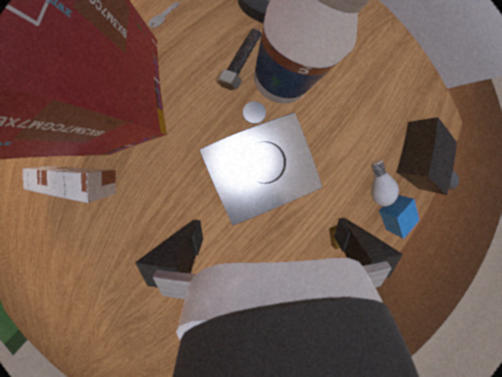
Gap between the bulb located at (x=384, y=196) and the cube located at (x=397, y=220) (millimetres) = 10 mm
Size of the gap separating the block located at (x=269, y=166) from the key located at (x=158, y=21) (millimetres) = 154 mm
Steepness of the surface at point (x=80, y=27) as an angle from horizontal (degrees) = 90°
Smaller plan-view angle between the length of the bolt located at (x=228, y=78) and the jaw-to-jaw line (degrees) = 66°
